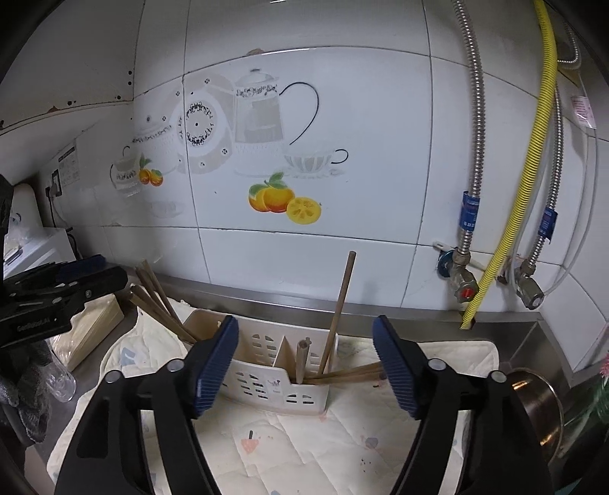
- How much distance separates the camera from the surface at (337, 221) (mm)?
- 297 mm
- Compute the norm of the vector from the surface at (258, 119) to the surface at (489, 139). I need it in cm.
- 29.1 cm
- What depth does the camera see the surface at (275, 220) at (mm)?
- 315 mm
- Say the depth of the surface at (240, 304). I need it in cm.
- 37.4 cm
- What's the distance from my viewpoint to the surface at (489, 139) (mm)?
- 191 mm
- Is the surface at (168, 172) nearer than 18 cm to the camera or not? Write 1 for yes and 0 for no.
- 0
